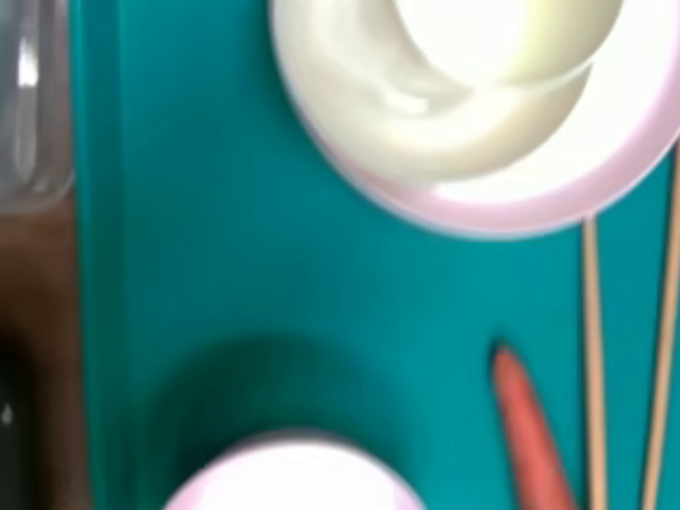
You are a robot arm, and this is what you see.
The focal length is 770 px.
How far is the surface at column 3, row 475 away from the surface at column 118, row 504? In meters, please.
0.050 m.

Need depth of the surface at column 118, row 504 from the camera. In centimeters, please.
34.1 cm.

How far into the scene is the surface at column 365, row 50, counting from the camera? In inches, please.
12.1 in.

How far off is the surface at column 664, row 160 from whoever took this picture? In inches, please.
13.3 in.

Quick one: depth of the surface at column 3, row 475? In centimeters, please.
34.2 cm.

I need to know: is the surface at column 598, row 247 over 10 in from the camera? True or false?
True.

